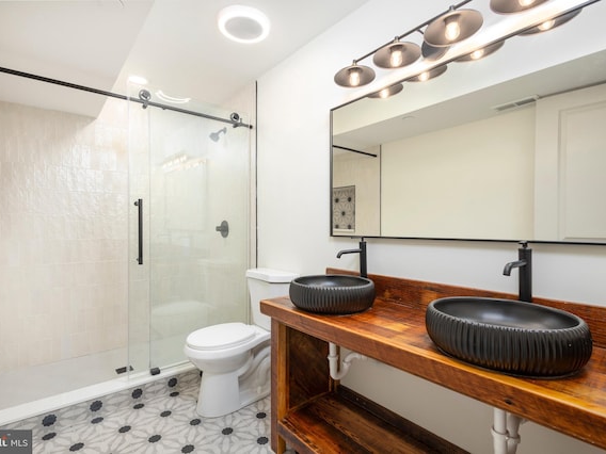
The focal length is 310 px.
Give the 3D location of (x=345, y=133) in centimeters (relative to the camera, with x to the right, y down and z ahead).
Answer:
(24, -53, 176)

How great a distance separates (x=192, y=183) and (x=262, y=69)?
1.06m

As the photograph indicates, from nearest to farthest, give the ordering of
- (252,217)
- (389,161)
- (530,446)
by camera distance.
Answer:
1. (530,446)
2. (389,161)
3. (252,217)

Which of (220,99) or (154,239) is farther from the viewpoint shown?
(220,99)

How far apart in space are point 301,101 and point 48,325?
106 inches

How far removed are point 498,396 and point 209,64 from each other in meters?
2.55

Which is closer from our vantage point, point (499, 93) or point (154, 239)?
point (499, 93)

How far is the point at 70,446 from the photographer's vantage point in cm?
154

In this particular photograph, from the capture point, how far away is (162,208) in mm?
2236

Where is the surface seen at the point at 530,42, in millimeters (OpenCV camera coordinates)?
(831, -677, 1129)

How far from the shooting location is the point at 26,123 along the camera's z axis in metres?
2.40

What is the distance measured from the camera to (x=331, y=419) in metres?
1.49

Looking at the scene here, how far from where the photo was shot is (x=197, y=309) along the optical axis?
2.41m

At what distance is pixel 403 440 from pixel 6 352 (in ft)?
9.46

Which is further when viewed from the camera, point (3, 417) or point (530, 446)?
point (3, 417)

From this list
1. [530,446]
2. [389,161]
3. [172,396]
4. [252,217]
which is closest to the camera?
[530,446]

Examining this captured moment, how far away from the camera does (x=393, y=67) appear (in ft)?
4.70

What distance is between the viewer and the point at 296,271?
213 centimetres

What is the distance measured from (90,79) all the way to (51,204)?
1121mm

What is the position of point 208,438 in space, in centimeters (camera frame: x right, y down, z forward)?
(-50, 112, 161)

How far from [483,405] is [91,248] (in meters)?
2.99

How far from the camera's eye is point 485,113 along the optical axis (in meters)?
1.26

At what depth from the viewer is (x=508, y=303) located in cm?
109
